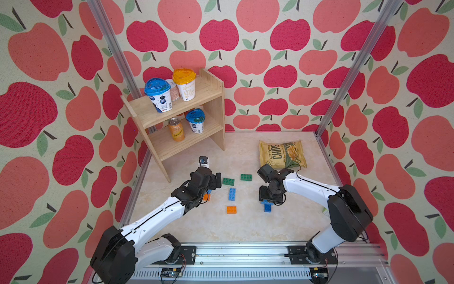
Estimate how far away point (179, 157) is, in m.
1.111
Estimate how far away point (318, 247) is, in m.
0.633
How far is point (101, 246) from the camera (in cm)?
42.3
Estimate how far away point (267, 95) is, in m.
1.059
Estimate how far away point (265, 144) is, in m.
1.099
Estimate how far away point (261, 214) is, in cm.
87.6
